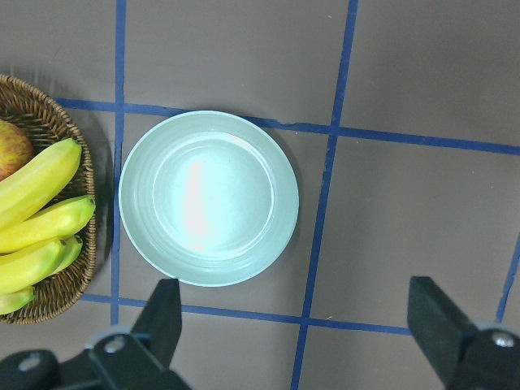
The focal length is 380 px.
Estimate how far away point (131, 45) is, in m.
0.403
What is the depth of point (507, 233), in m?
0.445
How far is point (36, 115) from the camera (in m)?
0.410
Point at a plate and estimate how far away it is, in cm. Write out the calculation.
Location: (208, 187)
Edge pixels: (119, 198), (298, 198)
Size in the image = 298 - 119 = 179 px
Real size ~ 19.7 cm
Depth = focal length * real size / size in the image = 380 * 19.7 / 179 = 41.8 cm
